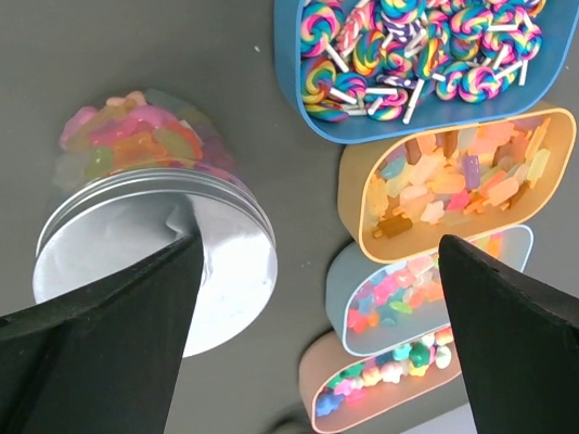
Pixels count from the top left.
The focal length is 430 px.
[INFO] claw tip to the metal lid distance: 6.3 cm
